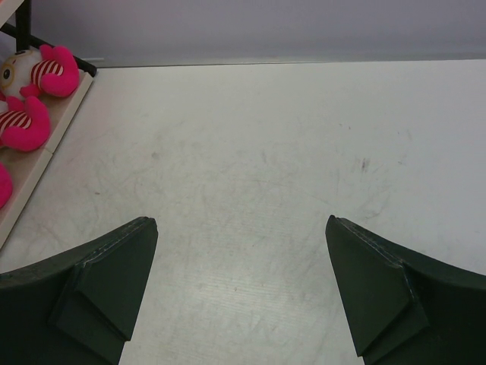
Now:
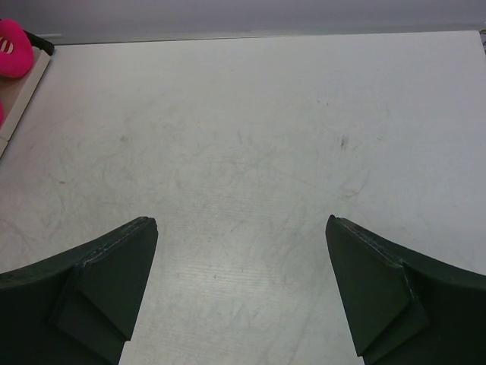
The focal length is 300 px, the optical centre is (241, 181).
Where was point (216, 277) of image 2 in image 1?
[236, 289]
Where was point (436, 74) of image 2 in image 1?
[459, 101]
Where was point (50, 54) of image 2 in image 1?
[93, 76]
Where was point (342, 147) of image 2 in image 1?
[363, 169]
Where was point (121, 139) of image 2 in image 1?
[153, 155]
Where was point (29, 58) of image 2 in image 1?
[76, 79]
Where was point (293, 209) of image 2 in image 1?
[313, 227]
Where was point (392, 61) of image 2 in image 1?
[414, 87]
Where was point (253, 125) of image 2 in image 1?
[277, 145]
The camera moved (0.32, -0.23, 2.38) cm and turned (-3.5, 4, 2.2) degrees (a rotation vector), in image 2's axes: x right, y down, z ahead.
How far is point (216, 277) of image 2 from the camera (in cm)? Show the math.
Same point in image 1: (236, 289)
Lens distortion: small
Corrected for the turn = (236, 289) rotated by (3.5, -4, -2.2) degrees = (219, 270)
Parallax in y = 270 - 277 = -7 px, too small to triangulate
Depth ~ 40.9 cm
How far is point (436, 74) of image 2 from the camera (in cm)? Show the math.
Same point in image 1: (459, 101)
Lens distortion: small
Corrected for the turn = (459, 101) rotated by (3.5, -4, -2.2) degrees = (429, 77)
Parallax in x = 429 - 436 = -7 px, too small to triangulate
Depth ~ 50.1 cm
